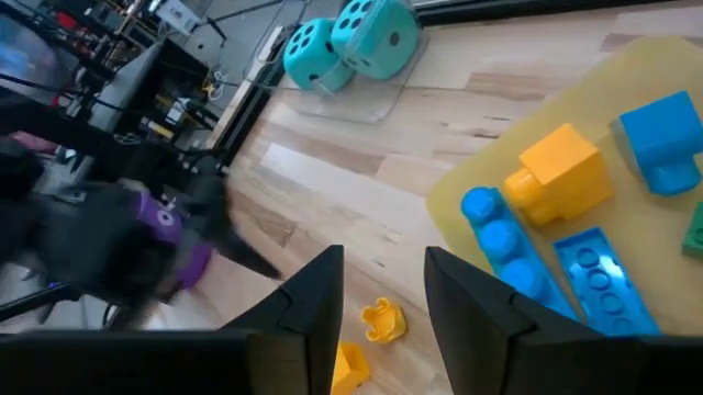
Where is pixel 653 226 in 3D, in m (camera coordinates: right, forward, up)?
(0.201, 0.236, -0.018)

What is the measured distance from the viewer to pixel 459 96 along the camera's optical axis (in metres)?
0.40

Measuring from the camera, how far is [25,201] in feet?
0.86

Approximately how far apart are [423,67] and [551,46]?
151 mm

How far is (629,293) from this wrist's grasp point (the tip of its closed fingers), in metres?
0.20

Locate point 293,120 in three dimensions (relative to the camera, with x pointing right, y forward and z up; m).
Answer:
(-0.100, 0.612, 0.137)

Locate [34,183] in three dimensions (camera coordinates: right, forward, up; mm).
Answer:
(-256, 284, 13)

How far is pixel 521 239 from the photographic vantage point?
23.8 centimetres

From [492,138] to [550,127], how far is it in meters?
0.09

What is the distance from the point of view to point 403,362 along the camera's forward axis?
308 millimetres

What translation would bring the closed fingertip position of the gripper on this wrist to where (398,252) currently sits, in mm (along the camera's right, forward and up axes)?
(36, 251, -35)

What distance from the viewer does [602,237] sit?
0.787ft

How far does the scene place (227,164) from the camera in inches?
27.64

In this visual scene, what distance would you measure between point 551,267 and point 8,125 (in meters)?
0.64

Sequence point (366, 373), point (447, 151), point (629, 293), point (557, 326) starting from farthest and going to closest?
point (447, 151)
point (366, 373)
point (629, 293)
point (557, 326)

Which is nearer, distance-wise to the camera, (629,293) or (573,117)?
(629,293)

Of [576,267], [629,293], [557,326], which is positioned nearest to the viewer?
[557,326]

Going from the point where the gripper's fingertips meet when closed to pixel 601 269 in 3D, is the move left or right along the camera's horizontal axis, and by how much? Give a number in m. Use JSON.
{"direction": "right", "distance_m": 0.154}

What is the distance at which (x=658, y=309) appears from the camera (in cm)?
21.7

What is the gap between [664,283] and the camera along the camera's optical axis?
0.725 feet

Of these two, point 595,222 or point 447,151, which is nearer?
point 595,222

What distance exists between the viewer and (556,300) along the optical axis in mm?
216

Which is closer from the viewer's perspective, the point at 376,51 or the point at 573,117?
the point at 573,117

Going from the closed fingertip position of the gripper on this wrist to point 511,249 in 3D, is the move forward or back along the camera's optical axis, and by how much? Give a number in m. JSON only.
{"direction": "forward", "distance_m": 0.125}

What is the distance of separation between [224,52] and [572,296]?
438.4 cm

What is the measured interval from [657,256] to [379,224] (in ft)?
0.77

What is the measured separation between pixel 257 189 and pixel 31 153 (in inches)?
12.63
